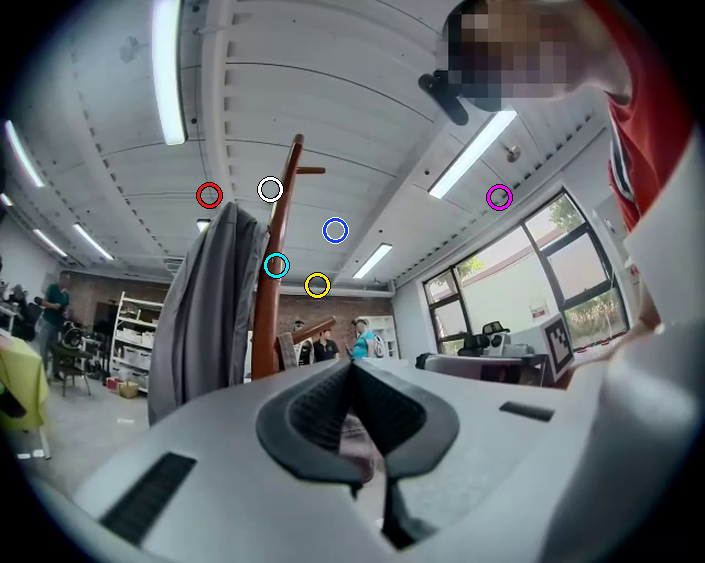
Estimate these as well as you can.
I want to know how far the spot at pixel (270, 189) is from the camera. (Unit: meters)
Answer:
1.70 metres.
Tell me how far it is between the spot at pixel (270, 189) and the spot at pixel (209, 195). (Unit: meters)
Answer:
0.81 metres.
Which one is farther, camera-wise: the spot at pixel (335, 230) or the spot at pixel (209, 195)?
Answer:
The spot at pixel (335, 230).
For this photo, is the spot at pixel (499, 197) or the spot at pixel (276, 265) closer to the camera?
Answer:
The spot at pixel (276, 265).
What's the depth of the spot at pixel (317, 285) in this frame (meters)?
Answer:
4.09 metres.
